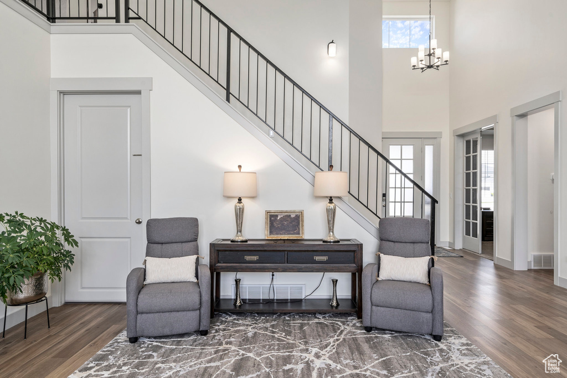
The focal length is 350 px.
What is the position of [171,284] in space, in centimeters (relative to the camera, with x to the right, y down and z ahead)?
(-97, 83, 308)

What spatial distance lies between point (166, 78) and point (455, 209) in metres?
6.20

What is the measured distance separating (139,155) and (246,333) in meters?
2.22

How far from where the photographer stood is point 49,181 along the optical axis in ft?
12.3

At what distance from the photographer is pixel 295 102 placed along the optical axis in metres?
4.98

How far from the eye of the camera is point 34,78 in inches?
139

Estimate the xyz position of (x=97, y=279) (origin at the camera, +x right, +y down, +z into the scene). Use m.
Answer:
(-2.04, 0.99, 3.88)

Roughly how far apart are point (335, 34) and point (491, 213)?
6214 mm

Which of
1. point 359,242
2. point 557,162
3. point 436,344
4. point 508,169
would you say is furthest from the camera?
point 508,169

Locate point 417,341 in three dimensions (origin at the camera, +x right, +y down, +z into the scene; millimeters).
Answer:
(1091, 1246, 2893)

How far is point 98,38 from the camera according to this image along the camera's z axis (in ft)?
12.6

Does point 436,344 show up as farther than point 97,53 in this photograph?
No

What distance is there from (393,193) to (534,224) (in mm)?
2598

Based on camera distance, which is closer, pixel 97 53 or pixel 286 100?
pixel 97 53

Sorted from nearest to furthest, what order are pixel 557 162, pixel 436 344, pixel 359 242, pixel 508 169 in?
pixel 436 344 < pixel 359 242 < pixel 557 162 < pixel 508 169

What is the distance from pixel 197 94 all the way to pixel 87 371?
270 cm

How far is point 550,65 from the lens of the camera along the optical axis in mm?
4691

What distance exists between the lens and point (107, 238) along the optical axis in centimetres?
389

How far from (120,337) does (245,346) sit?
1.07 m

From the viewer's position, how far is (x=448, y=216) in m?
7.61

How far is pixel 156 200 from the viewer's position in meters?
3.85

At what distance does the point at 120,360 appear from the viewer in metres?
2.57

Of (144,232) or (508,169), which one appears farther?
(508,169)
